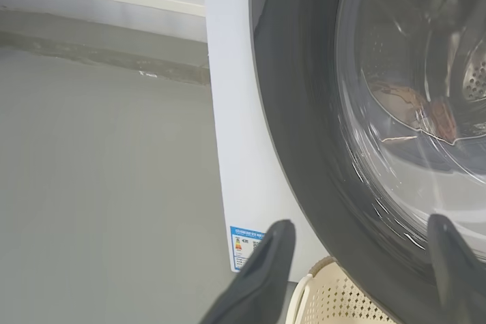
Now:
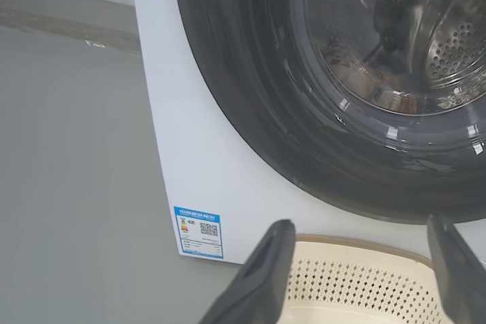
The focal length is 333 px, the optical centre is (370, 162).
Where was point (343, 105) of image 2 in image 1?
[383, 126]
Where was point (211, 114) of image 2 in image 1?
[267, 140]
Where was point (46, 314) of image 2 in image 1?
out of view
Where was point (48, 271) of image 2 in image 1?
[112, 285]
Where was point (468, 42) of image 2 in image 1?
out of view
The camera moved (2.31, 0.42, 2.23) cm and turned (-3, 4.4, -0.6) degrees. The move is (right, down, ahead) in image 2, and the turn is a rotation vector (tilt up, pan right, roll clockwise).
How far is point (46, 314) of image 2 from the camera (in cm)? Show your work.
Same point in image 1: out of view, so can't triangulate
Depth by eye ≈ 41.2 cm
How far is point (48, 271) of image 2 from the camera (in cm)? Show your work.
Same point in image 1: (112, 285)
Lens distortion: too large to triangulate
Depth by eye ≈ 45.5 cm
